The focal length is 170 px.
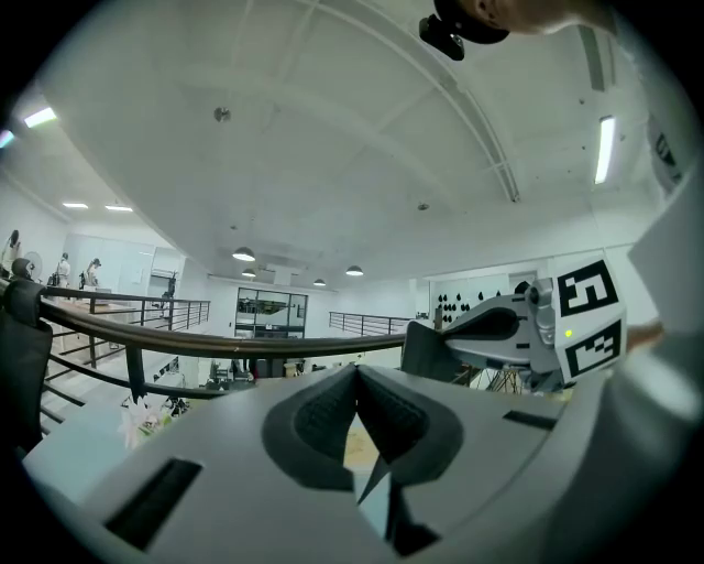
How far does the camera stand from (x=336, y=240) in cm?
474.5

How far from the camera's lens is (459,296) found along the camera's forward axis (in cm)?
485.4

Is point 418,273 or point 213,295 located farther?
point 213,295

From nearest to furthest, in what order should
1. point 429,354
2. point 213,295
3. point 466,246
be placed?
point 429,354 < point 466,246 < point 213,295

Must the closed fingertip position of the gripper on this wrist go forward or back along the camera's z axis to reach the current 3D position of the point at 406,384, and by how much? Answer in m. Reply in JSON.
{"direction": "back", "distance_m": 0.037}

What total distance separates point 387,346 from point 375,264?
443.2cm

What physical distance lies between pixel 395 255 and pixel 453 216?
1847 millimetres

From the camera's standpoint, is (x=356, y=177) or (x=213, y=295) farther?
(x=213, y=295)

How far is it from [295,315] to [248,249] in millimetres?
4108

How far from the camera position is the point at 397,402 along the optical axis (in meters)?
0.065

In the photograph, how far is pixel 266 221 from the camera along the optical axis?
3759 millimetres

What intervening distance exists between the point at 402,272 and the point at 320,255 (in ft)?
9.347

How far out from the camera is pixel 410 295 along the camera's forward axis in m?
4.788

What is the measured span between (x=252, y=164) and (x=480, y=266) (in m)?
4.670

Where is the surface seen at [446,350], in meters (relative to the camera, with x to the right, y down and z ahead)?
(0.122, 0.086, 0.186)

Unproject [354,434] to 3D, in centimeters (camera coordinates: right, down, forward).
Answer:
(1.2, 42.7, 37.1)

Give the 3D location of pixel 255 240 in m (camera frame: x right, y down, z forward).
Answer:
(-2.868, -1.296, 4.528)

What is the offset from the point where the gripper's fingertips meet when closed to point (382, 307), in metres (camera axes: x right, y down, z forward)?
(1.059, 0.773, 5.381)

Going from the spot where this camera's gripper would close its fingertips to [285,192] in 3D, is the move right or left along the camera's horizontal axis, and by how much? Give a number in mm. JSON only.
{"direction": "left", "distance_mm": 1304}

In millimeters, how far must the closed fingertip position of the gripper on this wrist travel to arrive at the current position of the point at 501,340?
150

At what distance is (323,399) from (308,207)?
3882 millimetres

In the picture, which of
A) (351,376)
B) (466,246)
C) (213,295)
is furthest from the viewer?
(213,295)

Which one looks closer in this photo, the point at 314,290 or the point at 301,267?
the point at 301,267

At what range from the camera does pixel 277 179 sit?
2.583 m

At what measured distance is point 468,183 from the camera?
2.465 meters

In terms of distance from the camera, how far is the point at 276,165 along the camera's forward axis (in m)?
2.306

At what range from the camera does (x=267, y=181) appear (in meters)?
2.595
